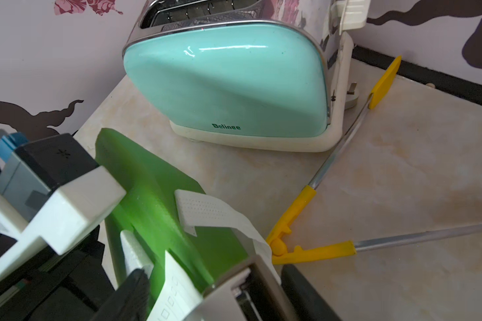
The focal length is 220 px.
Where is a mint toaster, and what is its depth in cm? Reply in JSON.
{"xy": [238, 29], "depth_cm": 18.9}
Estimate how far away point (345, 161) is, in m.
0.30
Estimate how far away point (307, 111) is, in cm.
24.1
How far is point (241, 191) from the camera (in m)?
0.34
